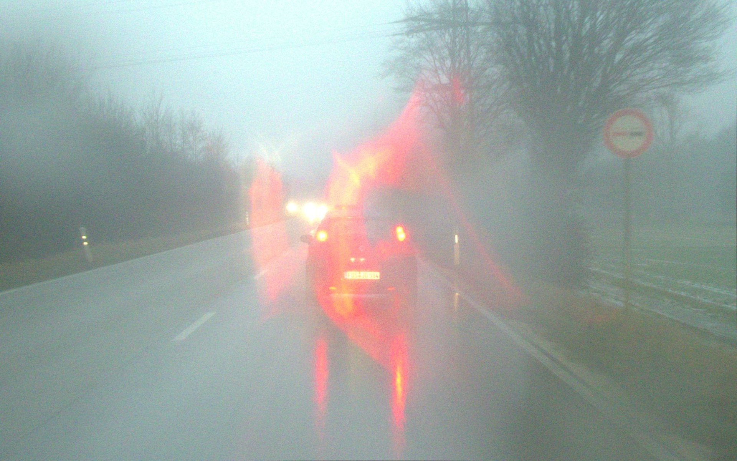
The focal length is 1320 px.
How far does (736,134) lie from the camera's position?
1511 cm

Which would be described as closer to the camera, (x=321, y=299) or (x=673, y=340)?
(x=673, y=340)

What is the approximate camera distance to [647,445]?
340 inches

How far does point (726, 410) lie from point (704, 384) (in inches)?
56.6

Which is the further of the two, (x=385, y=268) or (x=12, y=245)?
(x=12, y=245)

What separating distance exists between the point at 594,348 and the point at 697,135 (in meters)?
2.75

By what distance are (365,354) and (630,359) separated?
6037 millimetres

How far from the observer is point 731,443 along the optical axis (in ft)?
28.0

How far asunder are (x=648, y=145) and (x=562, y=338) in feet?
8.11

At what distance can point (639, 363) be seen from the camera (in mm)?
12932

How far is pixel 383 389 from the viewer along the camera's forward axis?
1825 cm

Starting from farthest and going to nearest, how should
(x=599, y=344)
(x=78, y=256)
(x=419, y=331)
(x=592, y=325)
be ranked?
1. (x=78, y=256)
2. (x=419, y=331)
3. (x=592, y=325)
4. (x=599, y=344)

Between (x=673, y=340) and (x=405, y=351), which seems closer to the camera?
(x=673, y=340)

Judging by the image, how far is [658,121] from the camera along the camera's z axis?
604 inches

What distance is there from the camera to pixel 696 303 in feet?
50.5

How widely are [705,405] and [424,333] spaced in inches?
331

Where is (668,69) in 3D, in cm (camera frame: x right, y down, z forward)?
(352, -180, 1529)

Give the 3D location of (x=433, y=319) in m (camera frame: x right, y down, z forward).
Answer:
(0.92, 1.28, 18.08)

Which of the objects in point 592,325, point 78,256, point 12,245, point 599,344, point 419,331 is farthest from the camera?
point 12,245

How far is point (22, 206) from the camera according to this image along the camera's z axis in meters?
44.2

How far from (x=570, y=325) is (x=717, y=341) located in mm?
2185

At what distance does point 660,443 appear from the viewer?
8.83 metres

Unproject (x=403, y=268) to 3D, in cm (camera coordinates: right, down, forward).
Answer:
(52, 60, 1838)
